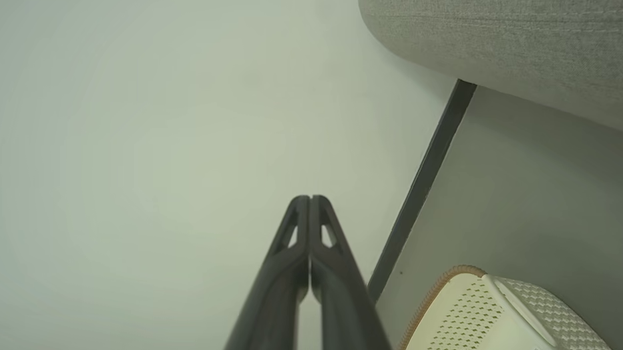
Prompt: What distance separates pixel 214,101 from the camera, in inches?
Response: 22.6 inches

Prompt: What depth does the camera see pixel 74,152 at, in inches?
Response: 22.0 inches

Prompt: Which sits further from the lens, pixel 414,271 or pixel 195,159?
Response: pixel 414,271

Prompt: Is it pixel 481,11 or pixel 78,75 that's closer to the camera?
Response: pixel 481,11

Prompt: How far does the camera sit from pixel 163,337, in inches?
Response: 31.5 inches

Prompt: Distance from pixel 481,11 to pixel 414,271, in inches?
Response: 24.9 inches

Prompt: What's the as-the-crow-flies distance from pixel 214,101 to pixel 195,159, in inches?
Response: 4.5 inches

